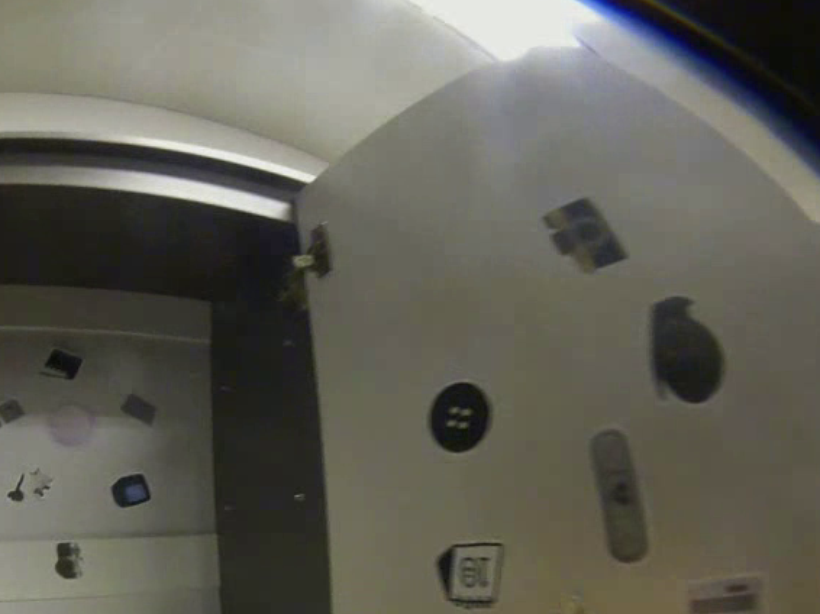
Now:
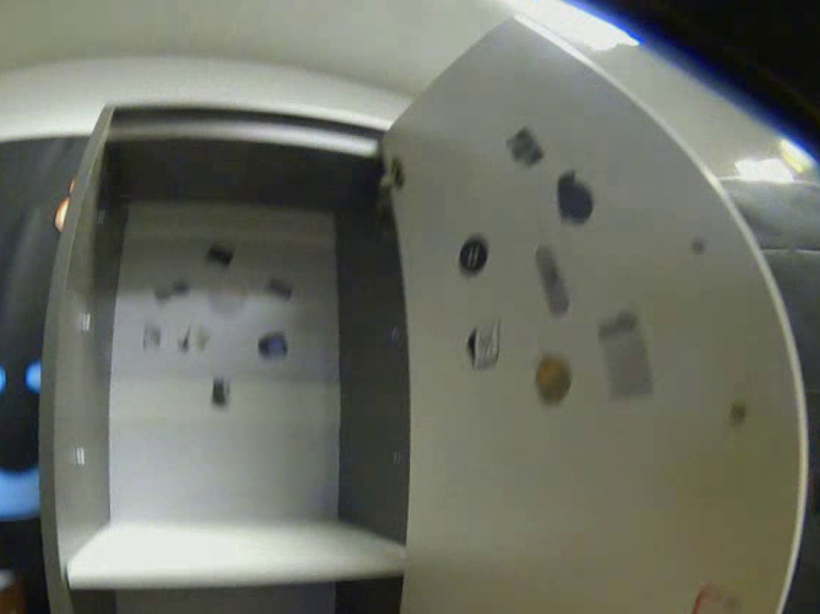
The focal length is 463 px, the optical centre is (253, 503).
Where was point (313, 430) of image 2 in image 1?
[188, 595]
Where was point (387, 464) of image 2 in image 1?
out of view
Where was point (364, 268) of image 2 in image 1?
[251, 385]
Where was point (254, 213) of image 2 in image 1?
[111, 303]
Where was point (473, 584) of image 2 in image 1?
out of view
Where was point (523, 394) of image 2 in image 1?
out of view
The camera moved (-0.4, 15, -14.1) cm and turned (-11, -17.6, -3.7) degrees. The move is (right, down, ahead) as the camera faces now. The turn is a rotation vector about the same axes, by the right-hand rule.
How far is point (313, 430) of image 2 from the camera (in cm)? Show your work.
In image 1: (188, 595)
Lens distortion: too large to triangulate
Depth ~ 71.7 cm
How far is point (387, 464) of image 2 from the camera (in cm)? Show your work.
In image 1: out of view, so can't triangulate
Depth ~ 54.3 cm
